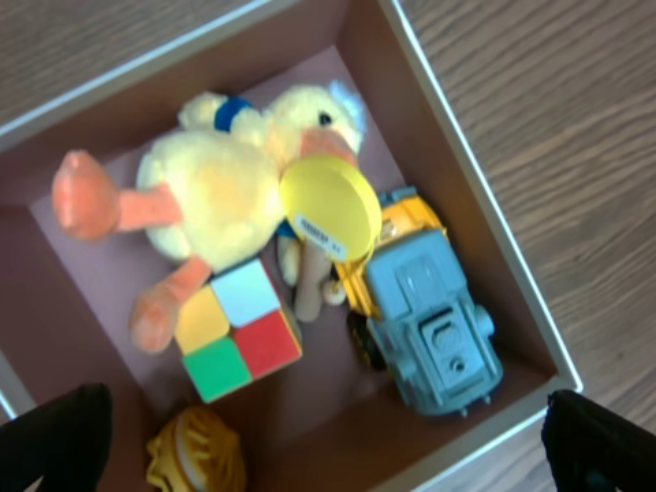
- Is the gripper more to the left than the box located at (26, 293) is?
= nope
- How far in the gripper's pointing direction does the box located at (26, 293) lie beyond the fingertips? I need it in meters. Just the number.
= 0.094
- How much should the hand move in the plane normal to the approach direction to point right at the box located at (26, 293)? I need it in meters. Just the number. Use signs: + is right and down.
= [-0.133, 0.031]
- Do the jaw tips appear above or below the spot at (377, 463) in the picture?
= above
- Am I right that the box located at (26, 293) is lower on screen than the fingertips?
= nope
